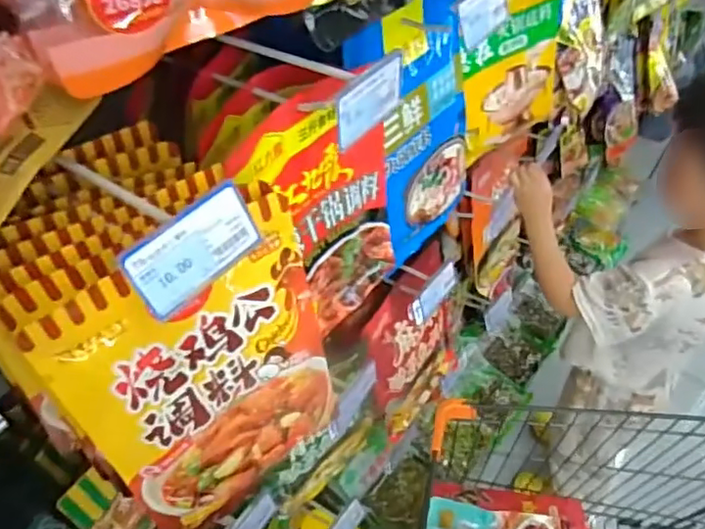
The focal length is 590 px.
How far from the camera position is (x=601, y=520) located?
3.236ft

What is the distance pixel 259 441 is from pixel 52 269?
8.10 inches

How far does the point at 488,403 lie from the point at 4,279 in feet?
4.263

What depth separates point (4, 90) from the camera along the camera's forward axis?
0.299 metres

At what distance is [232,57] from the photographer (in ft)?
1.702

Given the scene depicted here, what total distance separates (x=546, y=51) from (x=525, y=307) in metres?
0.990

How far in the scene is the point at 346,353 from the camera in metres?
0.790

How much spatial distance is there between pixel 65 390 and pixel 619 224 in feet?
6.512

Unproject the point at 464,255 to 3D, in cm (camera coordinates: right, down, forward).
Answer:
(22.6, -1.8, 115.9)

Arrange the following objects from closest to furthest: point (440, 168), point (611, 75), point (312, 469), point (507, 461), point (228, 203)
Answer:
1. point (228, 203)
2. point (440, 168)
3. point (312, 469)
4. point (611, 75)
5. point (507, 461)

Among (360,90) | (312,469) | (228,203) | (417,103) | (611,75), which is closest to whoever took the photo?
(228,203)

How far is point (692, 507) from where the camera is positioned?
0.940 metres

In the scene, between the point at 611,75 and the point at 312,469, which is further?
the point at 611,75

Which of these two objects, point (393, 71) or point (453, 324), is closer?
point (393, 71)

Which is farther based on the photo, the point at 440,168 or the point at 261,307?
the point at 440,168

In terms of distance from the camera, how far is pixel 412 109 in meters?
0.610

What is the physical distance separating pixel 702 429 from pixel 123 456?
94.1cm

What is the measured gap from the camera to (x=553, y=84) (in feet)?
2.633

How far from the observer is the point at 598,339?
0.933m

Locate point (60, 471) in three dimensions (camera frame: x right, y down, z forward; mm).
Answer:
(-329, 236, 686)

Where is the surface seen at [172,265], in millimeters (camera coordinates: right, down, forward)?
(-94, 1, 318)

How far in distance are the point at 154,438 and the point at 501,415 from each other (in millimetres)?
1226

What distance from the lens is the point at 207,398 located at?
42.5 centimetres
